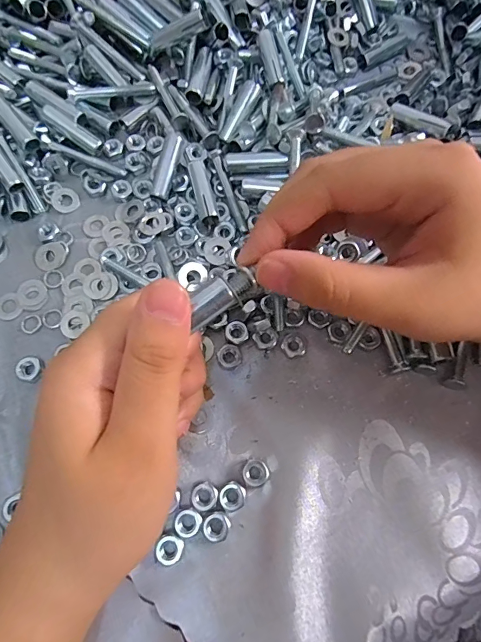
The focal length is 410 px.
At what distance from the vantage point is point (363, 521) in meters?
0.202

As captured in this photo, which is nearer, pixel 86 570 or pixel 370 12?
pixel 86 570

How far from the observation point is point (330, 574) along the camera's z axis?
0.193m

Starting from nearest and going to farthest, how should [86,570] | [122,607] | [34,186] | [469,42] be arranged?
[86,570]
[122,607]
[34,186]
[469,42]

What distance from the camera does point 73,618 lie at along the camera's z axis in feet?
0.412

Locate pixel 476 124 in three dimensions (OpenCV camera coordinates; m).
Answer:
(0.149, -0.123, 0.256)

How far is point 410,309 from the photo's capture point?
5.51 inches

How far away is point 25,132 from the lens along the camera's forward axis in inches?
9.70

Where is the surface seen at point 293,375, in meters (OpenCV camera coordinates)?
(0.030, 0.030, 0.225)

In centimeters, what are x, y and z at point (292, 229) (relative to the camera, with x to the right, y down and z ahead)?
(1.8, -3.2, 14.4)

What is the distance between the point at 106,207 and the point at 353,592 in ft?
0.826

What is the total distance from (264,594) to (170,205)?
215 mm

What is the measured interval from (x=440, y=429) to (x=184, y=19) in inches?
11.83

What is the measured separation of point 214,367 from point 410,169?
139mm

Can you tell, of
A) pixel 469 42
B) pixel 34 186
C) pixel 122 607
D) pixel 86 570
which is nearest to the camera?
pixel 86 570

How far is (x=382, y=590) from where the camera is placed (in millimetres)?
191

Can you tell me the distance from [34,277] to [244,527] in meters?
0.182

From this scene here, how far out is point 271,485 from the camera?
0.674 ft

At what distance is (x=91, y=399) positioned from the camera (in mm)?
129

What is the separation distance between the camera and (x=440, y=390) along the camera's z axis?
8.77 inches

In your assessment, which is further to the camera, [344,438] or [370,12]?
[370,12]

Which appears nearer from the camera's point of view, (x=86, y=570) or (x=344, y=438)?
(x=86, y=570)
